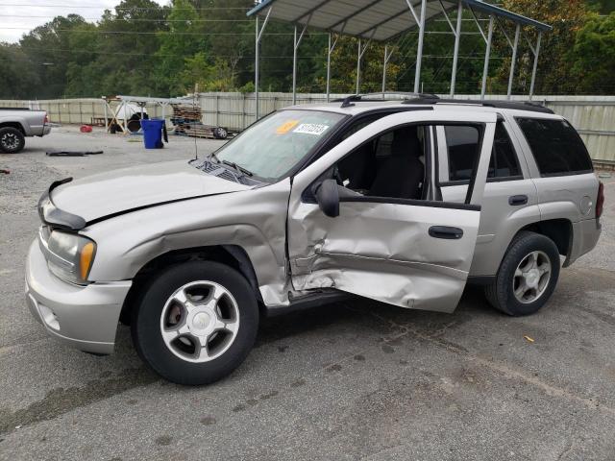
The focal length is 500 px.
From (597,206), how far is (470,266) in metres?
1.90

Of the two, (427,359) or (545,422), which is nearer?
(545,422)

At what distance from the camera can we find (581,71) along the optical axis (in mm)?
29672

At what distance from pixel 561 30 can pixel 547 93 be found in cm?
431

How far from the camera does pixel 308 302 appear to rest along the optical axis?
3307 mm

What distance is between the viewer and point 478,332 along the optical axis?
3977 millimetres

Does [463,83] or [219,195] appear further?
[463,83]

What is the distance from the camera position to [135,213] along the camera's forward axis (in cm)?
282

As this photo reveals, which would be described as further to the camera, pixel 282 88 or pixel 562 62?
pixel 282 88

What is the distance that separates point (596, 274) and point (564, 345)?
7.24 ft

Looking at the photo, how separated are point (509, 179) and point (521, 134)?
431mm

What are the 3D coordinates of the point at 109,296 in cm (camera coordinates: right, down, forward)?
(-107, 35, 267)

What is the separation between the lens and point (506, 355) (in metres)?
3.61

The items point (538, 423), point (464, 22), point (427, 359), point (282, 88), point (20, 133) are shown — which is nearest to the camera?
point (538, 423)

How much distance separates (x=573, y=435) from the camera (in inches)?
107

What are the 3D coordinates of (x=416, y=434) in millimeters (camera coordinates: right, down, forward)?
(589, 1103, 2689)

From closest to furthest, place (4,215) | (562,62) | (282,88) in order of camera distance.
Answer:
(4,215) → (562,62) → (282,88)

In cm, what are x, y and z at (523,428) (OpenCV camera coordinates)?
(120, 111, 278)

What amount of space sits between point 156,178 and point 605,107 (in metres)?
16.4

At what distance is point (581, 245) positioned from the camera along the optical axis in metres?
4.58

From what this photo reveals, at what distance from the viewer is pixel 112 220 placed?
9.10ft

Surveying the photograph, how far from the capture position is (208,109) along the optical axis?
30891 millimetres

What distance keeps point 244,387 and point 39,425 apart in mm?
1122
